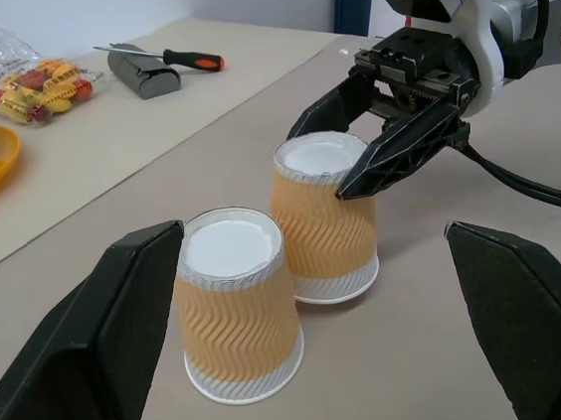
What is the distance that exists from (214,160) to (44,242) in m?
0.176

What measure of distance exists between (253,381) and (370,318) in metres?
0.083

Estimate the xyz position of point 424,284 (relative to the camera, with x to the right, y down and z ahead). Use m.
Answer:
(0.098, 0.051, 0.266)

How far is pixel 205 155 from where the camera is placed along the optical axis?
1.391ft

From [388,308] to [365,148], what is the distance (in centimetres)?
10.7

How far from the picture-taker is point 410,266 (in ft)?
0.917

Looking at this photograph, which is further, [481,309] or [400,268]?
[400,268]

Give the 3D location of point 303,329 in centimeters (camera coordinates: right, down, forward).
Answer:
(1.5, 7.5, 24.4)

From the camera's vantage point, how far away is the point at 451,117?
217mm

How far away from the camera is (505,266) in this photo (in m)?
0.077

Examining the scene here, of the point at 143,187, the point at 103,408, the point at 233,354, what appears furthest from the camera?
the point at 143,187

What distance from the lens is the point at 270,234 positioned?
0.643ft

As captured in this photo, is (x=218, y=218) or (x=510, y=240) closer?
(x=510, y=240)

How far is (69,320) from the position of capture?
61 mm

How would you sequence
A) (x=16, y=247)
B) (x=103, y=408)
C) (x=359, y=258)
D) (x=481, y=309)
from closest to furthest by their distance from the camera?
(x=103, y=408), (x=481, y=309), (x=359, y=258), (x=16, y=247)

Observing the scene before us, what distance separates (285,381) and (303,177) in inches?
4.48

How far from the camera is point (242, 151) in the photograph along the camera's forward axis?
1.405 ft

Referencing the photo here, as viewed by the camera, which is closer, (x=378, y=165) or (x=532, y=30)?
(x=378, y=165)

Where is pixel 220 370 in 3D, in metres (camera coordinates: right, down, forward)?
(-0.032, 0.087, 0.210)

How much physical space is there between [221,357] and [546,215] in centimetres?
27.9

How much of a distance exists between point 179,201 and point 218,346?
18.8 cm

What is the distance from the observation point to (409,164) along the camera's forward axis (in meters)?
0.218

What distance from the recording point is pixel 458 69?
22.9 centimetres
